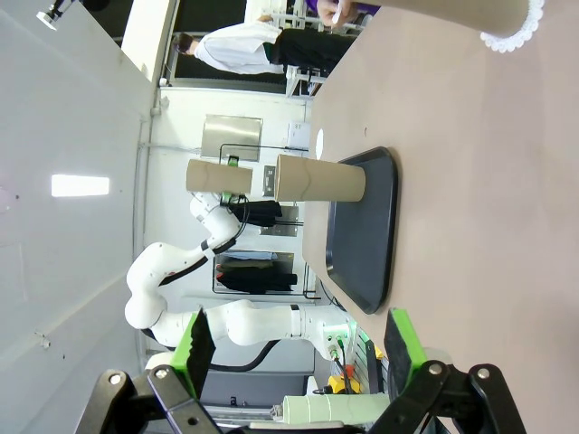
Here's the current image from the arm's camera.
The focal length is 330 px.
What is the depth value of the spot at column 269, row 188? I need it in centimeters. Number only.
434.8

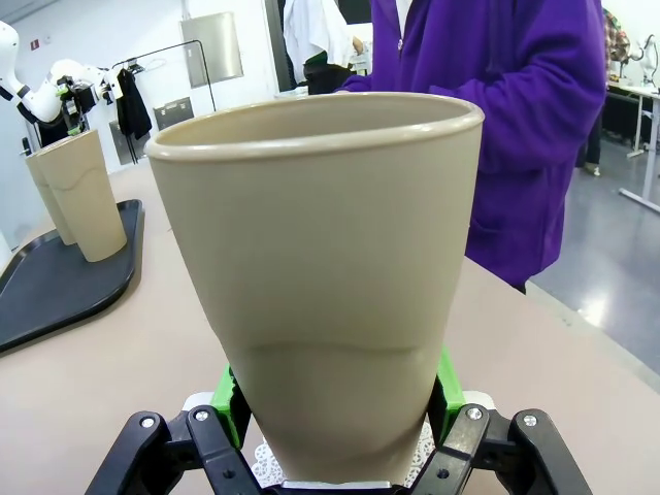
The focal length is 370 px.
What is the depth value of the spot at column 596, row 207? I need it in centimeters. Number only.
222.7

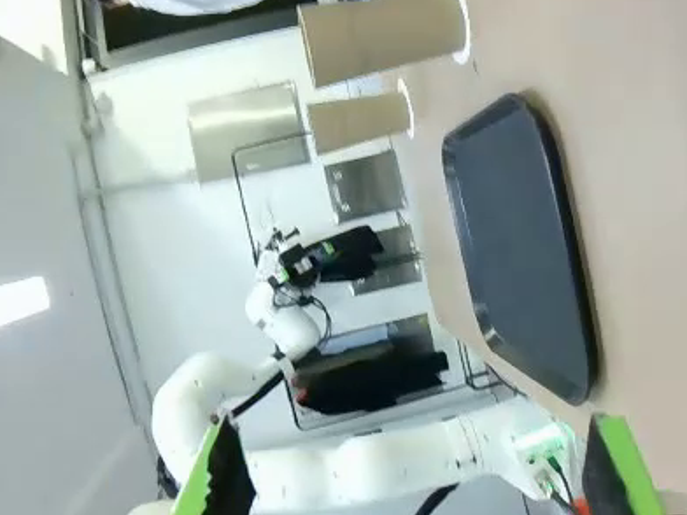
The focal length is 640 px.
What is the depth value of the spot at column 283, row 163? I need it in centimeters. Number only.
438.6

